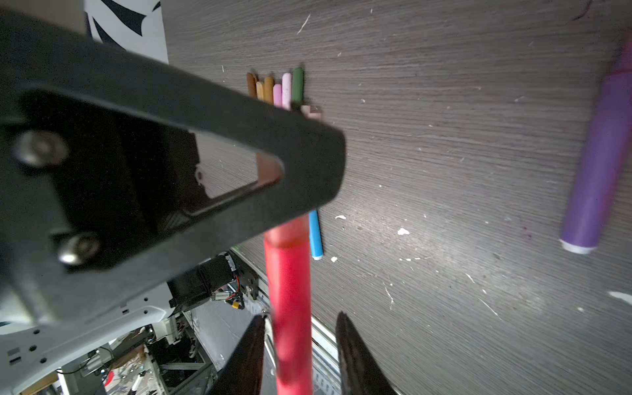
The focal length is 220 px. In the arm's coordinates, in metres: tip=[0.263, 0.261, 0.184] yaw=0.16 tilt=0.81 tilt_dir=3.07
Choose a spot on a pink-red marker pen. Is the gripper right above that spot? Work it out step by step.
Pink-red marker pen: at (291, 300)
Where the gripper would land: (299, 326)
Error right in the picture ≈ 0.008 m (as if seen from straight overhead; perspective puts the point's pixel left of the landing spot)
Error up in the picture ≈ 0.023 m
Picture right, in the arm's axes = (cos(yaw), sin(yaw)) = (cos(0.16), sin(0.16)) = (0.987, 0.159)
Picture up, in the arm's axes = (-sin(yaw), cos(yaw)) = (-0.159, 0.987)
Move = error right × picture right + error up × picture up = 0.008 × (0.987, 0.159) + 0.023 × (-0.159, 0.987) = (0.004, 0.024) m
Target = tip + move = (0.263, 0.261) + (0.004, 0.024) = (0.267, 0.285) m
Length of the move = √(0.004² + 0.024²) = 0.024 m
Lined up (within 0.02 m)? 0.024 ≥ 0.02, so no
